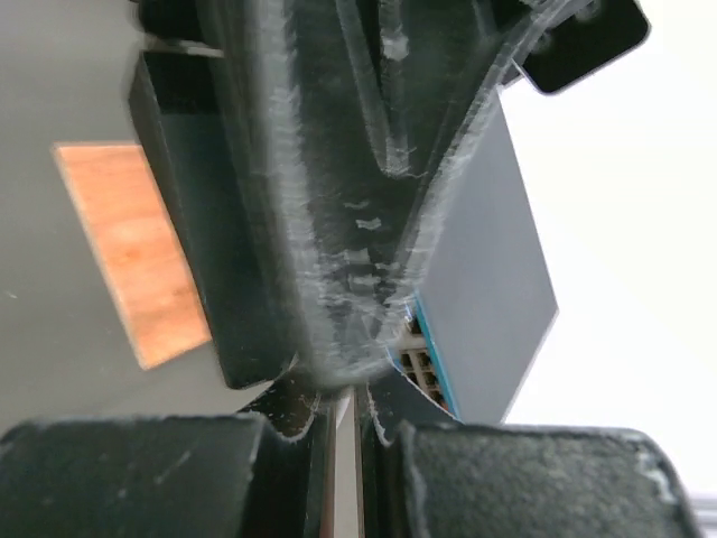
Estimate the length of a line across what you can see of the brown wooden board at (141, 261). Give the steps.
Physical size ~ 22.3 cm
Opposite edges: (95, 146), (178, 354)
Size in pixels = sqrt((178 - 95)**2 + (354 - 146)**2) = 224 px
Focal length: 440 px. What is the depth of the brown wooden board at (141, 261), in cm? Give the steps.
Distance from the camera = focal length * physical size / size in pixels = 440 * 22.3 / 224 = 43.8 cm
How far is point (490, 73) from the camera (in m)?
0.080
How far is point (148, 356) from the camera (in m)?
0.423
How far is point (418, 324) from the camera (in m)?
0.280
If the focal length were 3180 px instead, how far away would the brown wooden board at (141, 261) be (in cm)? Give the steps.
Distance from the camera = focal length * physical size / size in pixels = 3180 * 22.3 / 224 = 316.6 cm
